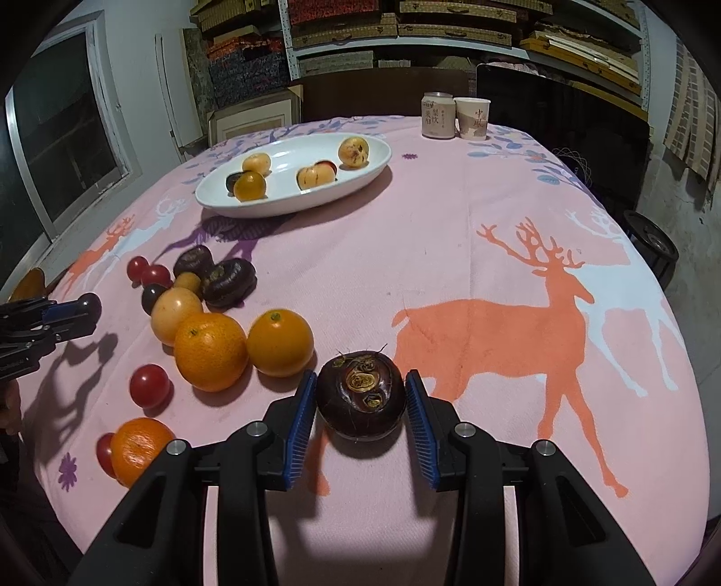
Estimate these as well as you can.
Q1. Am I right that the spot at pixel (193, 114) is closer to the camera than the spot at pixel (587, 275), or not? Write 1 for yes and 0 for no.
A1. 0

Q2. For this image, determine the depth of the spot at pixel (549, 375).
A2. 13.4cm

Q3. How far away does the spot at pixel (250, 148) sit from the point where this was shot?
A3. 50.3cm

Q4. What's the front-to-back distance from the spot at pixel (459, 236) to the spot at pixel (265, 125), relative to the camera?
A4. 97.7cm

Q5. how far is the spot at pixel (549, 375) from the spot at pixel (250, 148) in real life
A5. 64.3cm

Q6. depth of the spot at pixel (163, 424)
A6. 11.4cm

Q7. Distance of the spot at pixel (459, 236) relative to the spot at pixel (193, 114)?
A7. 183.9cm

